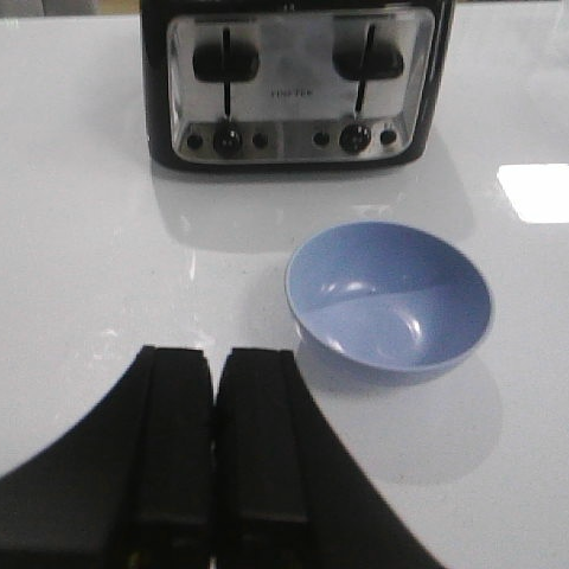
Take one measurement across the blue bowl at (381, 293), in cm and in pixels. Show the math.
Real span ≈ 13.1 cm
Edge pixels: (288, 298), (490, 298)
Span in pixels = 490 − 288 = 202 px
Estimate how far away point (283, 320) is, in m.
0.45
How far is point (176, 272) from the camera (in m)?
0.48
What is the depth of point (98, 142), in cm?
61.8
